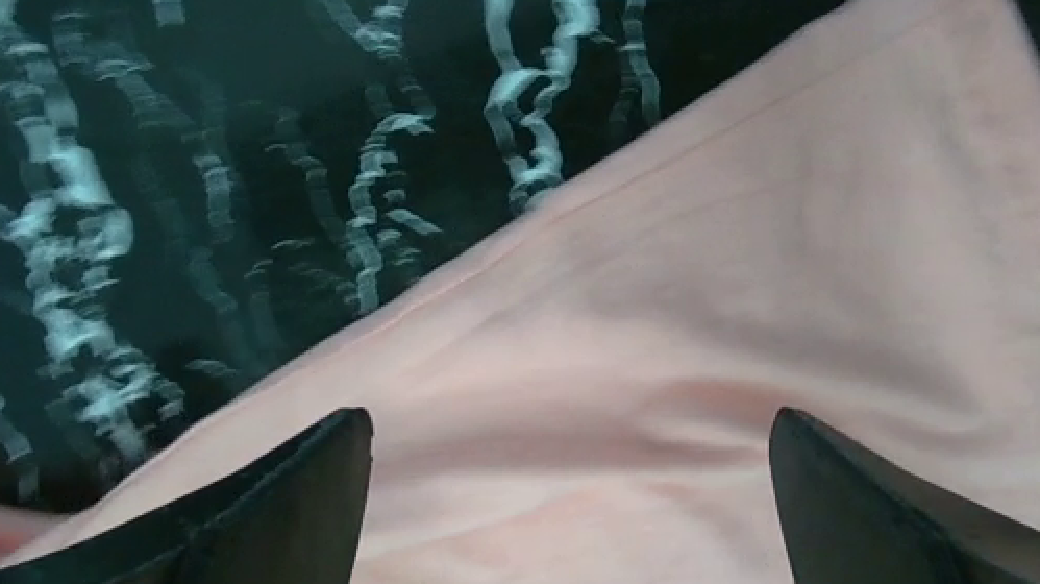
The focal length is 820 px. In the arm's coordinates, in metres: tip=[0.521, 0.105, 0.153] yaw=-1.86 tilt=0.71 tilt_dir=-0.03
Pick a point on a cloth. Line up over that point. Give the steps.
Cloth: pixel (857, 240)
Spot straight below the gripper: (662, 301)
Gap right in the picture ≈ 0.064 m
Gap up in the picture ≈ 0.022 m
Picture right, in the arm's axes = (cos(yaw), sin(yaw)) = (cos(-1.86), sin(-1.86)) = (-0.285, -0.958)
Picture up, in the arm's axes = (-sin(yaw), cos(yaw)) = (0.958, -0.285)
Move = gap right * picture right + gap up * picture up = 0.064 * (-0.285, -0.958) + 0.022 * (0.958, -0.285) = (0.003, -0.068) m
Target = tip + move = (0.521, 0.105) + (0.003, -0.068) = (0.524, 0.037) m
Length of the move = sqrt(0.003^2 + (-0.068)^2) = 0.068 m
Lined up before moving (within 0.02 m)? 0.068 >= 0.02, so no
